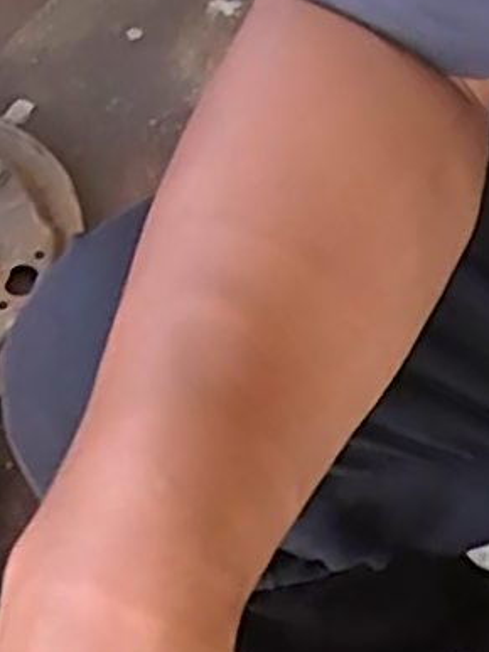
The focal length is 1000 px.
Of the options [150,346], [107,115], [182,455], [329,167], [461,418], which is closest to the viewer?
[182,455]

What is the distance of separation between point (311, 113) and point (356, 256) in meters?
0.04

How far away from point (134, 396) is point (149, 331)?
0.78 inches

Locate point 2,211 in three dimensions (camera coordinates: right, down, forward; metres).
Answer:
(-0.199, -0.094, 0.810)

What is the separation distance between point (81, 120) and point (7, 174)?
96mm

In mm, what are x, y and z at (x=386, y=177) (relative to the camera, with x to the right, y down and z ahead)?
(39, -41, 274)

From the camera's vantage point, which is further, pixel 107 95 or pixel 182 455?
pixel 107 95

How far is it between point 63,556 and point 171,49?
2.499 ft

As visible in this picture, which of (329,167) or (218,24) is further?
(218,24)

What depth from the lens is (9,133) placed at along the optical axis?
2.800 ft

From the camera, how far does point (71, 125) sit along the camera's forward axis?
0.87 metres

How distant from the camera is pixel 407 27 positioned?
0.29 metres

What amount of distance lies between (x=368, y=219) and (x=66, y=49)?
2.340ft

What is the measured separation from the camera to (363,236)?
0.26m

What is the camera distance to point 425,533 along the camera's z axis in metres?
0.38

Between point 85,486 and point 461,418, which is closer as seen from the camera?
point 85,486

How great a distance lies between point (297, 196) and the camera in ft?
0.84

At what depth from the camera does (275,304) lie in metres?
0.24

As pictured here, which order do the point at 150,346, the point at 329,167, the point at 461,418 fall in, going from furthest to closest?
the point at 461,418, the point at 329,167, the point at 150,346

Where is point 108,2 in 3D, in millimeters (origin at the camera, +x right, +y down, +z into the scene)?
(-131, -312, 934)

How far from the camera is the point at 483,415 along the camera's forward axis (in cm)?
34.8

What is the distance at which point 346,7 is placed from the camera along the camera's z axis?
0.957 ft

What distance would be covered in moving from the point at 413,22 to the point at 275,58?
42 mm
